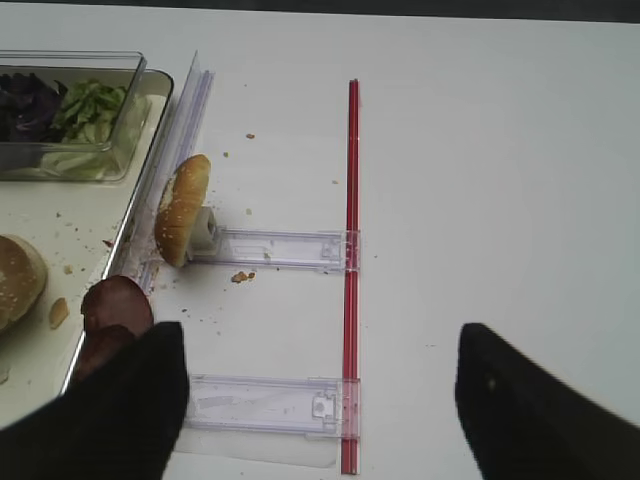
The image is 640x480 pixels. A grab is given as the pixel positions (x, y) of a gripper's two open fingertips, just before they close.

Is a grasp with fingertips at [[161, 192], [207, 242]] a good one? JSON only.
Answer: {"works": true}

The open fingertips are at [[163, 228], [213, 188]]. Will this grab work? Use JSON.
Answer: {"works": false, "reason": "too_narrow"}

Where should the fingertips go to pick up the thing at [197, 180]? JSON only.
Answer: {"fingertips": [[151, 206], [222, 219]]}

